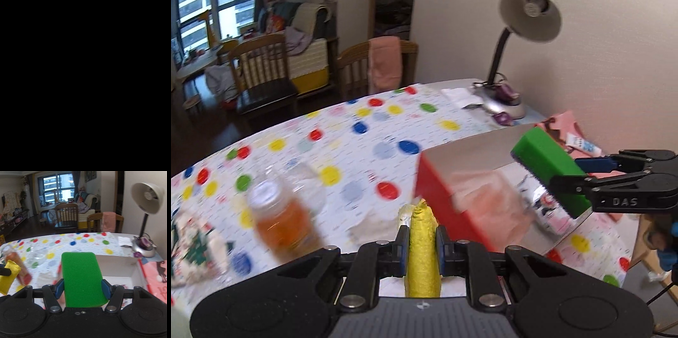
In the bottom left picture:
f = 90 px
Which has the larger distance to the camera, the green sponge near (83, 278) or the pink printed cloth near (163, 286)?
The pink printed cloth lies farther out.
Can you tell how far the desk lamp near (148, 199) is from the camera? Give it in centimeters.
Maybe 27.3 centimeters.
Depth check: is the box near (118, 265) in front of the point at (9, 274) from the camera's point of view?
no
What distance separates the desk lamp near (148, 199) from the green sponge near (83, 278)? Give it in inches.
Best guess: 15.6 inches.
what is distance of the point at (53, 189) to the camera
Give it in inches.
Close to 151.7 inches.
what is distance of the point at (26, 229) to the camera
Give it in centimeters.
That's 284.1 centimeters.
